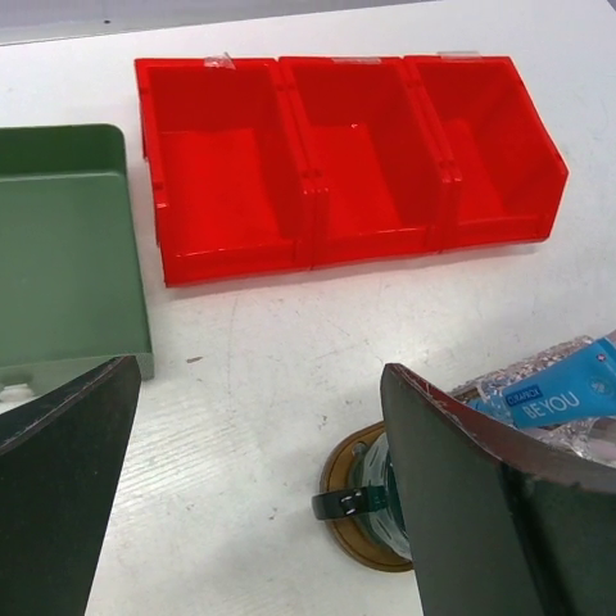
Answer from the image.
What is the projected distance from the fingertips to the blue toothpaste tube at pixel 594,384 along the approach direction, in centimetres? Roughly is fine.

6 cm

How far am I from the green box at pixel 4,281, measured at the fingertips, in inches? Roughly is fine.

13 in

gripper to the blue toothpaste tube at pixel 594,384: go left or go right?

right

